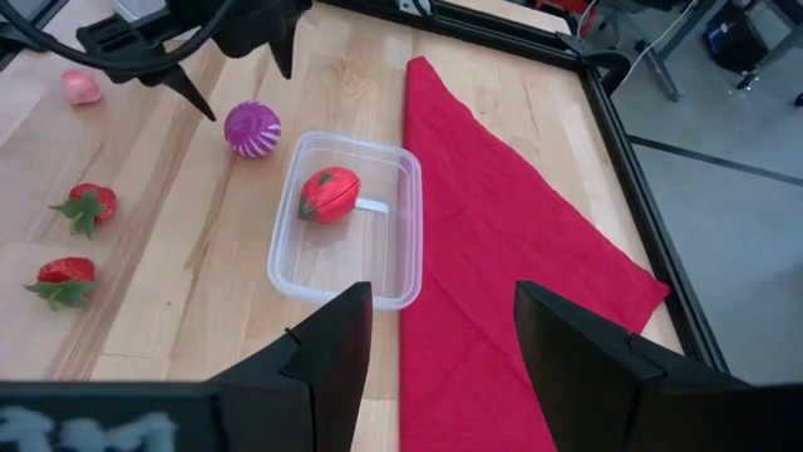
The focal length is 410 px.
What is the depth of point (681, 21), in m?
2.708
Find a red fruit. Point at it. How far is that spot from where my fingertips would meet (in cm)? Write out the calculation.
Where the fingertips would meet: pixel (442, 298), depth ≈ 10.9 cm
Red fruit: pixel (329, 195), depth ≈ 36.0 cm
Forward = object depth - fingertip depth = 36.0 - 10.9 = 25.1 cm
Right of the fingertips ≈ -7.6 cm
Down from the fingertips ≈ -4.8 cm
Distance = √(forward² + right² + down²) = √(25.1² + (-7.6)² + (-4.8)²) = 26.7 cm
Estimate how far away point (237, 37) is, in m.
0.265
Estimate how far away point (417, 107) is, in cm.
51.6
